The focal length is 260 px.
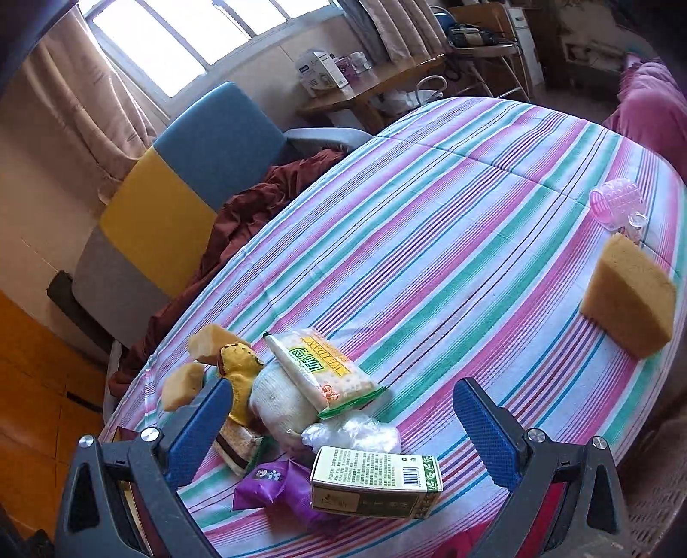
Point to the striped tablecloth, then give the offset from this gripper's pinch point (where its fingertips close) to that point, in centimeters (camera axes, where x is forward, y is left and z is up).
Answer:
(451, 223), offset (11.9, -11.2, 11.5)

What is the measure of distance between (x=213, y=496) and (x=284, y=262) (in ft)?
1.04

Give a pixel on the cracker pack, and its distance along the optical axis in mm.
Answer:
[322,369], 190 mm

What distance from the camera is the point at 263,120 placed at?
75.4 cm

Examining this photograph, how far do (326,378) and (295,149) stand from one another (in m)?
0.90

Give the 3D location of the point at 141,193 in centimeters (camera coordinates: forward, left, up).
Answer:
(69.2, 72.4, 38.6)

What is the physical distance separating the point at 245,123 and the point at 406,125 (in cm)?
63.3

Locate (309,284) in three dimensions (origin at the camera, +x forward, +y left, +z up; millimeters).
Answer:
(309, 38, 19)

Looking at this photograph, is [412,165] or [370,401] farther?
[412,165]

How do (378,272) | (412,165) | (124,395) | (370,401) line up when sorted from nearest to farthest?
1. (370,401)
2. (378,272)
3. (412,165)
4. (124,395)

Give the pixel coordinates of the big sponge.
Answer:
(627, 296)

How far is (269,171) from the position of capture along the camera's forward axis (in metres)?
0.64

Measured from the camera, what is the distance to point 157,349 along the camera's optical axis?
1.500 feet

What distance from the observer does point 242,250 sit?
1.482 ft

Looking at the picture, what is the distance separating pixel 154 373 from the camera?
0.42 m

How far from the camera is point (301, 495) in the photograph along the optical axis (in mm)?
137

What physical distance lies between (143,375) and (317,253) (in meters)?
0.47

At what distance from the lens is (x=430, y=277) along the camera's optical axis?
0.23 metres

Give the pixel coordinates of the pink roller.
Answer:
[614,206]

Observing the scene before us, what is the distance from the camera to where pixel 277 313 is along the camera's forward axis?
0.31 m

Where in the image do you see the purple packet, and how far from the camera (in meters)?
[275,485], 0.151 meters

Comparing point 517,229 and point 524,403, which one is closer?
point 524,403

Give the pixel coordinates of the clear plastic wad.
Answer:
(357, 434)
